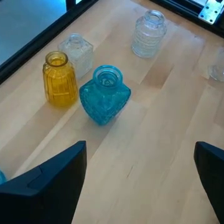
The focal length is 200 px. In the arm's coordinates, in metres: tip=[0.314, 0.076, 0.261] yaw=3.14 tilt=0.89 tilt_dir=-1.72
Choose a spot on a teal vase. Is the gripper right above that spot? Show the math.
Teal vase: at (104, 94)
Spot straight below the gripper: (99, 205)
Gap right in the image ≈ -0.008 m, ignoring height (the point only appears right of the landing spot because of the viewpoint)
Gap up in the image ≈ 0.153 m
Image right, in the arm's axes = (cos(yaw), sin(yaw)) = (cos(3.14), sin(3.14)) = (-1.000, 0.002)
Image up, in the arm's axes = (-sin(yaw), cos(yaw)) = (-0.002, -1.000)
Move = gap right × image right + gap up × image up = -0.008 × (-1.000, 0.002) + 0.153 × (-0.002, -1.000) = (0.008, -0.153) m
New position = tip + move = (0.314, 0.076) + (0.008, -0.153) = (0.322, -0.077) m
Distance to move = √(0.008² + (-0.153)²) = 0.153 m
Lined up (within 0.02 m)? 0.153 ≥ 0.02, so no
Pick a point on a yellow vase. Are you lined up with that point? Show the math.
Yellow vase: at (60, 78)
Spot straight below the gripper: (99, 205)
Gap right in the image ≈ -0.085 m
Gap up in the image ≈ 0.192 m
Image right, in the arm's axes = (cos(yaw), sin(yaw)) = (cos(3.14), sin(3.14)) = (-1.000, 0.002)
Image up, in the arm's axes = (-sin(yaw), cos(yaw)) = (-0.002, -1.000)
Move = gap right × image right + gap up × image up = -0.085 × (-1.000, 0.002) + 0.192 × (-0.002, -1.000) = (0.085, -0.192) m
New position = tip + move = (0.314, 0.076) + (0.085, -0.192) = (0.399, -0.116) m
Distance to move = √(0.085² + (-0.192)²) = 0.210 m
Lined up (within 0.02 m)? 0.210 ≥ 0.02, so no
